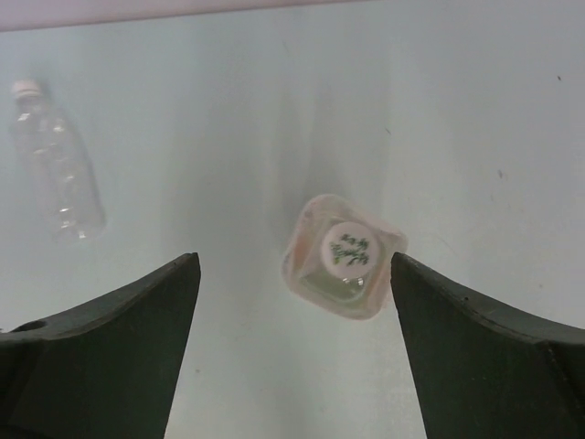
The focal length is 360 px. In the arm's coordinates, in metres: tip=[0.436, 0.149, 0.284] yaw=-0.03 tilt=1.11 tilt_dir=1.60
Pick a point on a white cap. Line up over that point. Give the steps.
White cap: pixel (350, 247)
Going straight down, the gripper lands at: (325, 286)
Offset right in the picture ≈ 0.025 m
Offset up in the picture ≈ 0.011 m
Picture right, in the arm's axes = (cos(yaw), sin(yaw)) = (cos(-0.03), sin(-0.03)) = (1.000, -0.030)
Picture up, in the arm's axes = (-sin(yaw), cos(yaw)) = (0.030, 1.000)
Move = offset right * picture right + offset up * picture up = 0.025 * (1.000, -0.030) + 0.011 * (0.030, 1.000) = (0.025, 0.010) m
Target = tip + move = (0.436, 0.149) + (0.025, 0.010) = (0.461, 0.159) m
Distance to move = sqrt(0.025^2 + 0.010^2) = 0.027 m
Lined up before moving (within 0.02 m)? 0.027 >= 0.02, so no
